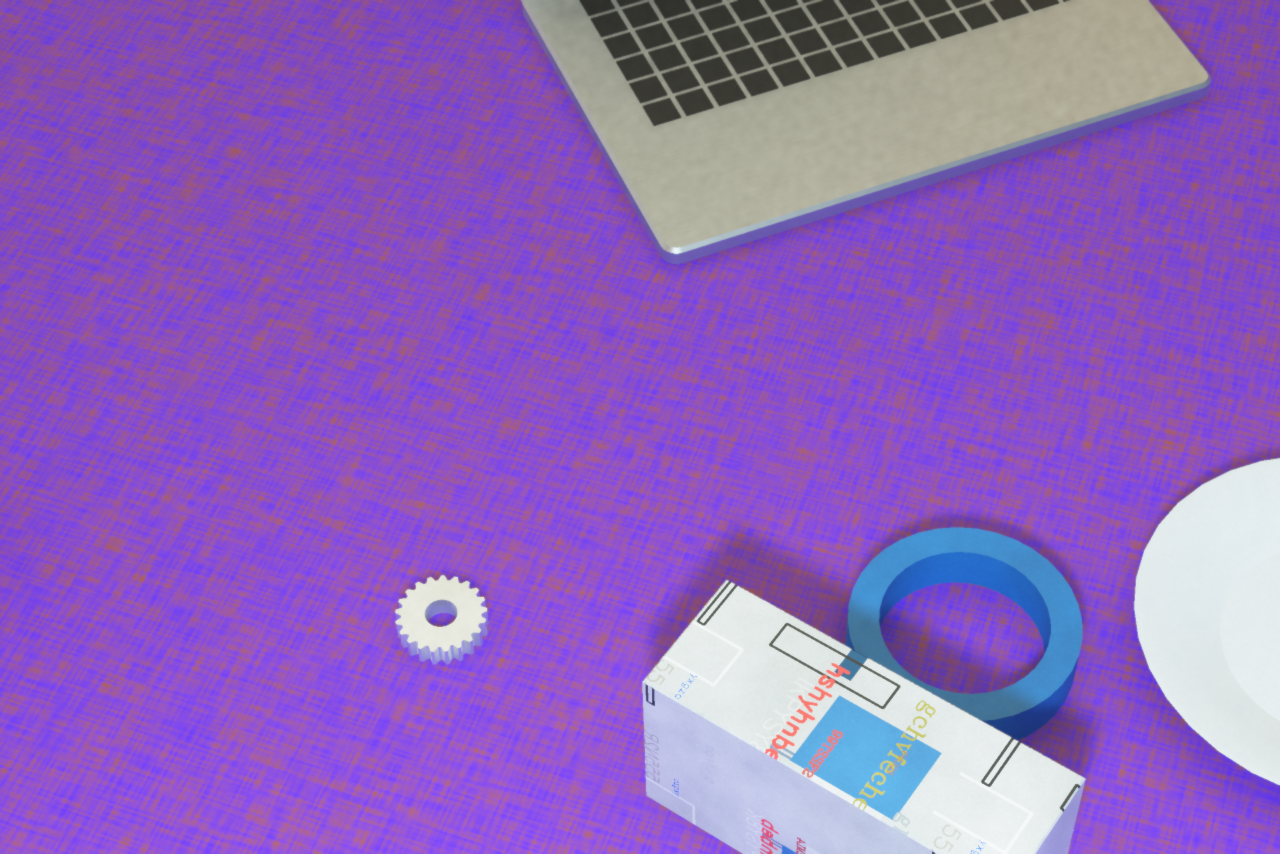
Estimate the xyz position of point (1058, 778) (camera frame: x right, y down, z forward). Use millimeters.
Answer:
(164, 137, 949)

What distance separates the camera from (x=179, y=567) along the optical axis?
113.4 cm

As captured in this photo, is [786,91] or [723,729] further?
[786,91]

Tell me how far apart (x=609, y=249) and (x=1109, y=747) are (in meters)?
0.374

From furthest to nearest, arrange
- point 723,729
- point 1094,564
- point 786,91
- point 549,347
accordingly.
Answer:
point 786,91
point 549,347
point 1094,564
point 723,729

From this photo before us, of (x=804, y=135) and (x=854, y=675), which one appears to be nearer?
(x=854, y=675)

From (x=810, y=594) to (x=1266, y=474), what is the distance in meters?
0.221

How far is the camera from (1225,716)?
3.468 ft

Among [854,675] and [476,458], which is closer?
[854,675]

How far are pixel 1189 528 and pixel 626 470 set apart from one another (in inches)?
10.43

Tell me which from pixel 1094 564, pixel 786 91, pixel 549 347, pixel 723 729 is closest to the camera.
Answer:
pixel 723 729

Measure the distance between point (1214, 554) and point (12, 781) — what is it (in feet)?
1.804

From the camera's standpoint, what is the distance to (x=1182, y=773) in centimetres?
105.5

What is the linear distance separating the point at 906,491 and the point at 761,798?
219 millimetres

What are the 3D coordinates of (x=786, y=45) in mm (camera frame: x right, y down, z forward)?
(80, -209, 1331)

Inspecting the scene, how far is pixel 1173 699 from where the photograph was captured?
1054mm

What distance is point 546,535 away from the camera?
114.2 centimetres

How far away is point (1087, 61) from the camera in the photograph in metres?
1.320

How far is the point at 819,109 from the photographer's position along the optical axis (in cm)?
130.1

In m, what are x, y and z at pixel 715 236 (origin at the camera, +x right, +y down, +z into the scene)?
(0.039, -0.098, 1.244)

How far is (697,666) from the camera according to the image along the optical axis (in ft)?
3.231

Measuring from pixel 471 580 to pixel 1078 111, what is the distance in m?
0.429

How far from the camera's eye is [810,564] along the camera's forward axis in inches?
44.42
